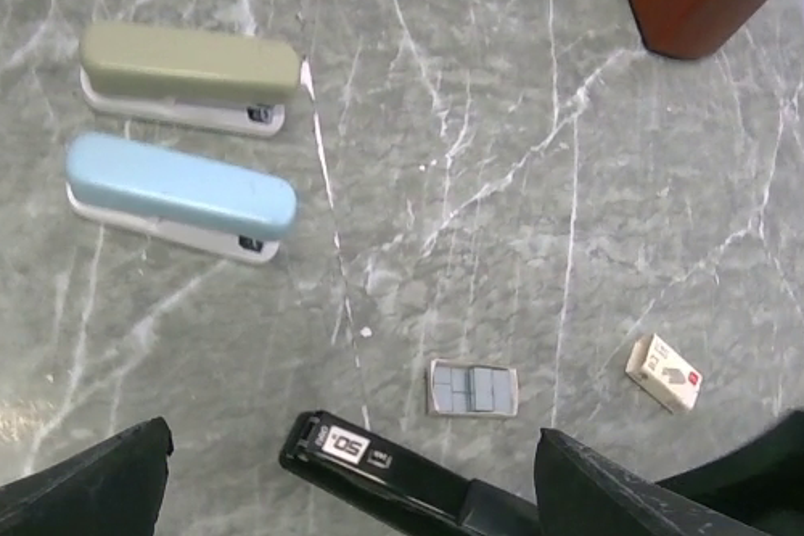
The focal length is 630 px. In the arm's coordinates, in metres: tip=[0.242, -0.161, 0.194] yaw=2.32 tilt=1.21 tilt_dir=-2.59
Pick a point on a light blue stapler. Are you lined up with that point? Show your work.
Light blue stapler: pixel (164, 193)
Going straight down, the gripper lands at: (197, 489)
Offset right in the image ≈ -0.034 m
Offset up in the image ≈ 0.128 m
Image right, in the arm's axes = (cos(yaw), sin(yaw)) = (cos(2.32), sin(2.32)) = (-0.681, 0.732)
Image up, in the arm's axes = (-sin(yaw), cos(yaw)) = (-0.732, -0.681)
Move = offset right * image right + offset up * image up = -0.034 * (-0.681, 0.732) + 0.128 * (-0.732, -0.681) = (-0.071, -0.112) m
Target = tip + move = (0.242, -0.161) + (-0.071, -0.112) = (0.171, -0.273) m
Distance to move = sqrt((-0.071)^2 + (-0.112)^2) = 0.133 m
Lined up (within 0.02 m)? 0.133 >= 0.02, so no
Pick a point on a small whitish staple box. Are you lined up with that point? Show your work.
Small whitish staple box: pixel (664, 375)
Going straight down, the gripper lands at: (197, 489)
Offset right in the image ≈ 0.309 m
Offset up in the image ≈ 0.090 m
Image right, in the arm's axes = (cos(yaw), sin(yaw)) = (cos(2.32), sin(2.32)) = (-0.681, 0.732)
Image up, in the arm's axes = (-sin(yaw), cos(yaw)) = (-0.732, -0.681)
Move = offset right * image right + offset up * image up = 0.309 * (-0.681, 0.732) + 0.090 * (-0.732, -0.681) = (-0.276, 0.165) m
Target = tip + move = (0.242, -0.161) + (-0.276, 0.165) = (-0.034, 0.004) m
Distance to move = sqrt((-0.276)^2 + 0.165^2) = 0.322 m
Lined up (within 0.02 m)? 0.322 >= 0.02, so no
